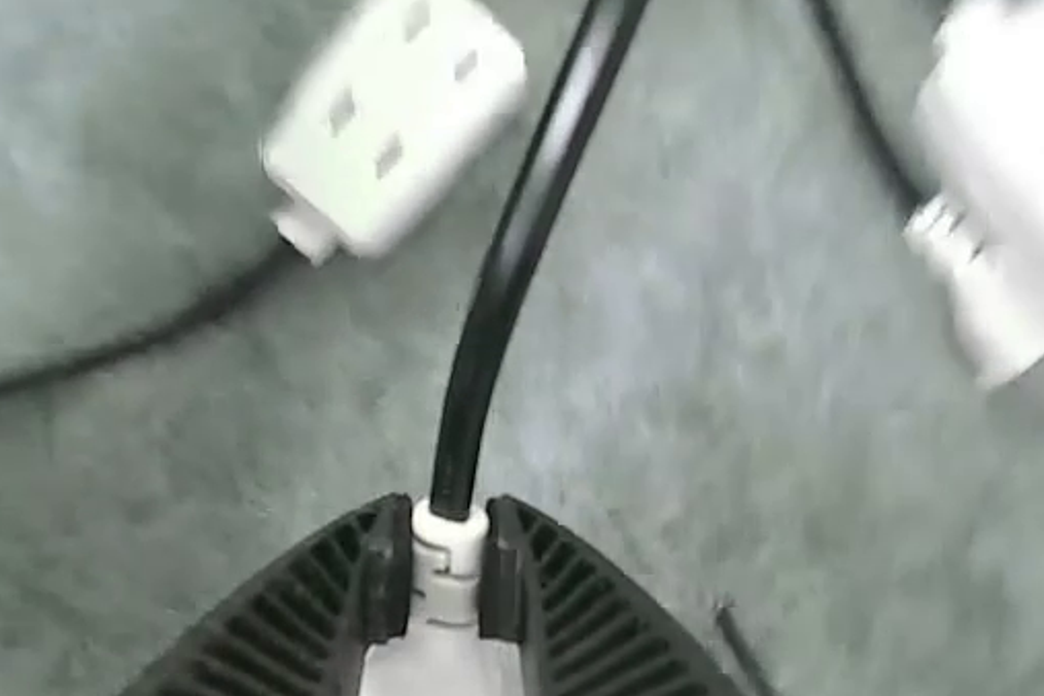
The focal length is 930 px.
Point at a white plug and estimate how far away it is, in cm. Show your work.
Position in the image: (412, 87)
Edge pixels: (284, 234), (481, 2)
Span in the image = √((481 − 284)² + (234 − 2)²) = 304 px
Actual span ≈ 6.0 cm
Depth = focal length × actual span ÷ span in the image = 930 × 6.0 ÷ 304 = 18.4 cm
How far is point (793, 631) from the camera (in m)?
0.209
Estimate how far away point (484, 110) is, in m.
0.176
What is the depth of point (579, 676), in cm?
9.7
